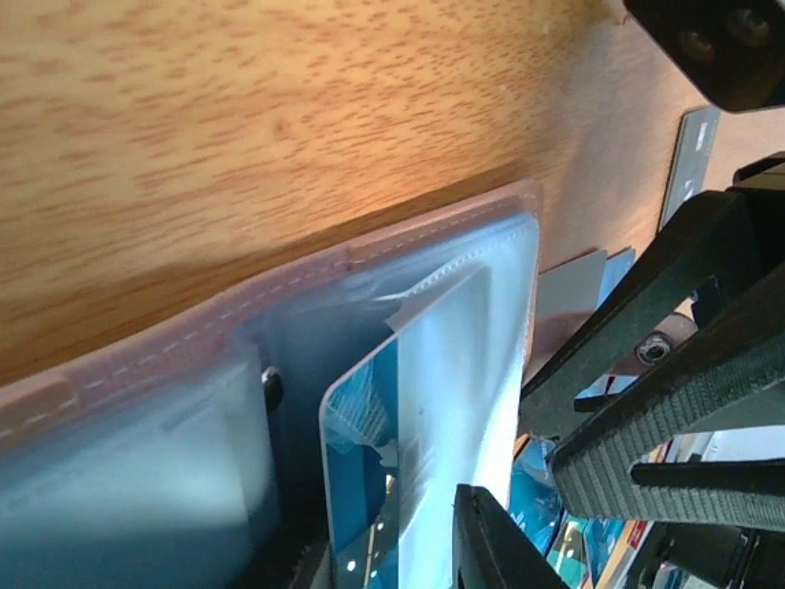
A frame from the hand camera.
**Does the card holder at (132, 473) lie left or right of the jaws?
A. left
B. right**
A

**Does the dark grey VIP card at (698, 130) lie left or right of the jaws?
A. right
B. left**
A

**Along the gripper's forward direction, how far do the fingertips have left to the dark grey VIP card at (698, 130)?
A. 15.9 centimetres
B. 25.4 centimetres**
A

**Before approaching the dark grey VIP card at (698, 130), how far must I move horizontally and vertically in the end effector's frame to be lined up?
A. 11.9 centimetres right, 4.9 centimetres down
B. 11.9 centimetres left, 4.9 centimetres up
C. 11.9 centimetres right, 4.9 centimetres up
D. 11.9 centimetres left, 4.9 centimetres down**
C

